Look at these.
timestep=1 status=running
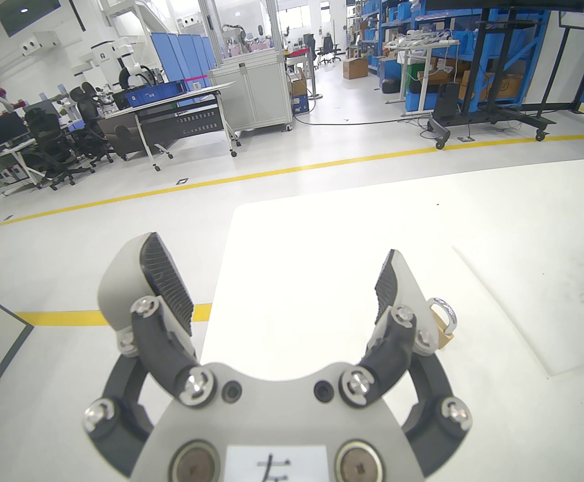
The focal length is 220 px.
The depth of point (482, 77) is 1.95 metres.
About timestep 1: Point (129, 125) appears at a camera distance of 2.87 metres.
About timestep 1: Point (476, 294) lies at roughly 0.27 metres from the camera.
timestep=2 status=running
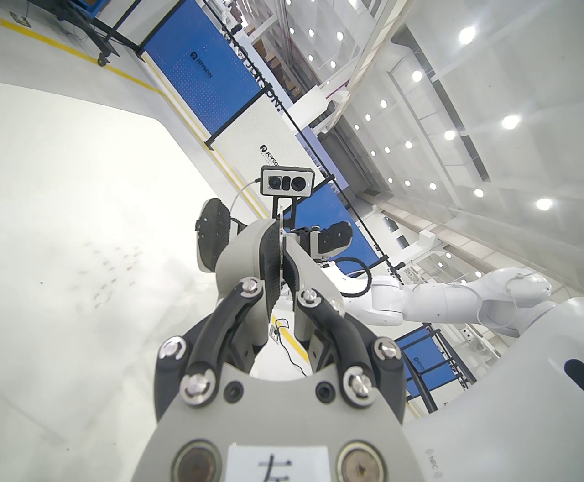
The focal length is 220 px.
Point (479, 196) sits 4.57 metres from the camera.
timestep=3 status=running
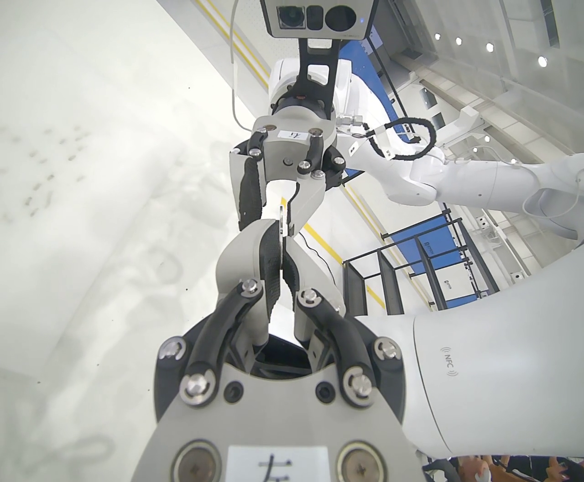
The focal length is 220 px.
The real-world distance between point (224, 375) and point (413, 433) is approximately 0.40 metres.
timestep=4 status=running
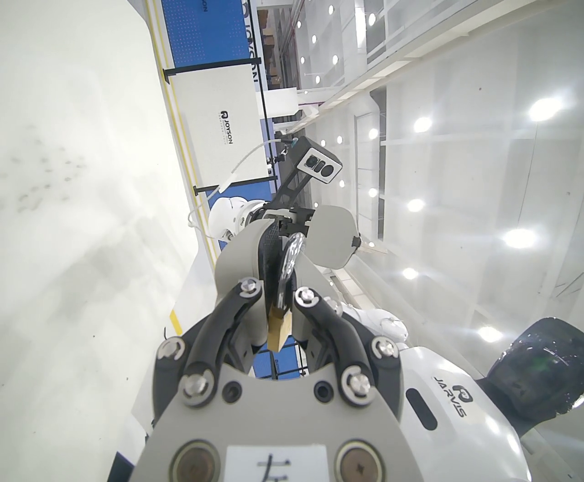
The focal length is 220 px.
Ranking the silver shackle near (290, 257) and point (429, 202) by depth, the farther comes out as point (429, 202).
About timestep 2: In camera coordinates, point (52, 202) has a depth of 0.24 metres.
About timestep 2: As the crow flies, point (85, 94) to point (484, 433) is 2.42 metres.
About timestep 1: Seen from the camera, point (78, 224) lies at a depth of 2.09 metres.
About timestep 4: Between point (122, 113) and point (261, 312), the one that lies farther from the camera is point (122, 113).
